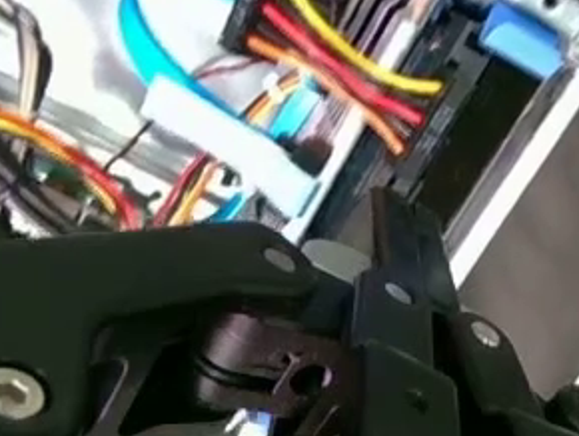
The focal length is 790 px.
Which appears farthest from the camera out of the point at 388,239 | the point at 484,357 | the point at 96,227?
the point at 96,227

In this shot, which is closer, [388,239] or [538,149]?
[388,239]

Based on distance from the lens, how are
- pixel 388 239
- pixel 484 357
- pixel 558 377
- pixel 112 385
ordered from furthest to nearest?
pixel 558 377, pixel 388 239, pixel 484 357, pixel 112 385

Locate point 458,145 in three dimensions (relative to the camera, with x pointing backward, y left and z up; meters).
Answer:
(-0.178, -0.038, 0.016)

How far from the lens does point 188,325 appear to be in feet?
0.34

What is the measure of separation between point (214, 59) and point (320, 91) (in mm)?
96

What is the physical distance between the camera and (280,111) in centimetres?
25.5

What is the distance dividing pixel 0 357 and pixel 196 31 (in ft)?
0.84

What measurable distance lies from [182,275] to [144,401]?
2.2cm

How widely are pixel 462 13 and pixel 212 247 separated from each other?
93 millimetres

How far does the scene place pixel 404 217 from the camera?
5.95 inches

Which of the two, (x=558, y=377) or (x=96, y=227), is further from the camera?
(x=96, y=227)

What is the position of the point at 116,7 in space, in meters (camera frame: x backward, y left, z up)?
(-0.315, 0.066, 0.080)

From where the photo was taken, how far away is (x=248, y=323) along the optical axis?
0.11 meters

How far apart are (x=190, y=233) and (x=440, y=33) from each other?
3.58 inches

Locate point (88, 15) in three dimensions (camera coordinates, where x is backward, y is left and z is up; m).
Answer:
(-0.316, 0.076, 0.077)

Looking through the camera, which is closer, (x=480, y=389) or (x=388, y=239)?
(x=480, y=389)

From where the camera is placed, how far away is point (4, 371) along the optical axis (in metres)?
0.07

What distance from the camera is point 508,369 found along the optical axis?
0.390ft

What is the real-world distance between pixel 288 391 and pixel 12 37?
24.4 cm

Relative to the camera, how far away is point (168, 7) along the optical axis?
314 mm

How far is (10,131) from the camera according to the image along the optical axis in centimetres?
23.0

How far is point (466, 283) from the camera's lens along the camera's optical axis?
0.33 m
